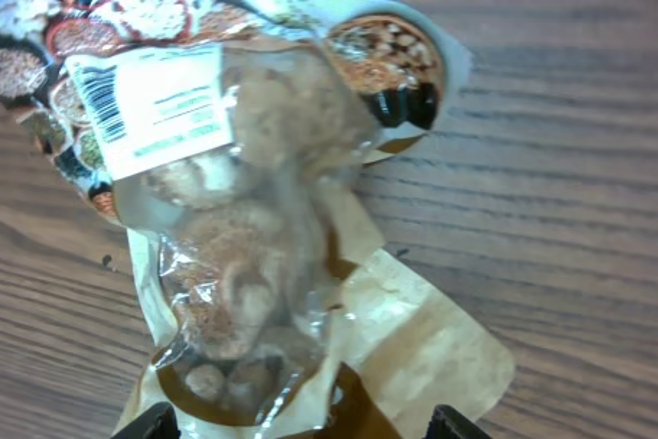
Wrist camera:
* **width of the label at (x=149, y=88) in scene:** 3.9cm
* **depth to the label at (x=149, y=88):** 13.1cm
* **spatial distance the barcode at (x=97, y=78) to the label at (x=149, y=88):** 1.7cm
